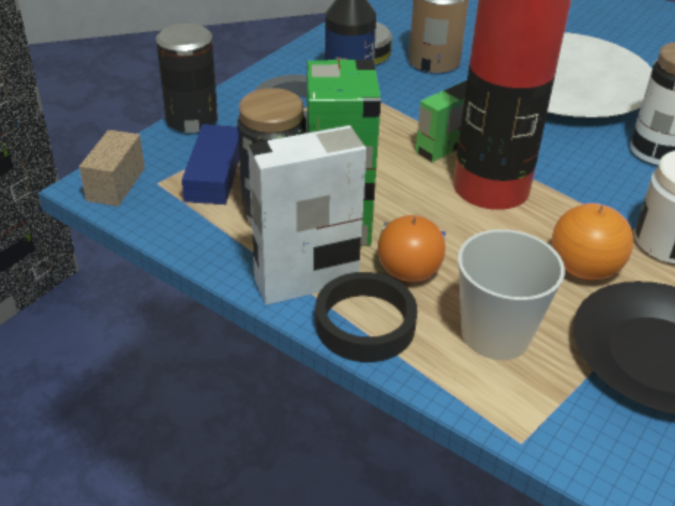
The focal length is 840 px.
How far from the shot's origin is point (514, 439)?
710 mm

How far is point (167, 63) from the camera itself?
97.5cm

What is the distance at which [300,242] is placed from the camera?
0.781 meters

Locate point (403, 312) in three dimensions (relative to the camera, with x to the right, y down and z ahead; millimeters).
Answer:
(62, 56, 808)

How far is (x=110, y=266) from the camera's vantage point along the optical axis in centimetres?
220.8

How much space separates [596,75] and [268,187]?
2.077 ft

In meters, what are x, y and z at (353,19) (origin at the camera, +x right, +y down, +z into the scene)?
(0.020, -0.293, 1.049)

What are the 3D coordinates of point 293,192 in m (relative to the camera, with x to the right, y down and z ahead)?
(-0.039, -0.053, 0.740)

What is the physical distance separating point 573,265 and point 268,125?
32.6cm

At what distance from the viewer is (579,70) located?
1.173m

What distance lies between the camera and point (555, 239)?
0.841m

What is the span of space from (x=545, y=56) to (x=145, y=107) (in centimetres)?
217.9

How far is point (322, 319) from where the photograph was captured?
773 millimetres

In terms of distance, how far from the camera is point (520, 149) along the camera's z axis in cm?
88.9

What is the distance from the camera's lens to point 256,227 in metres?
0.778

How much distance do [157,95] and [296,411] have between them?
1.431m
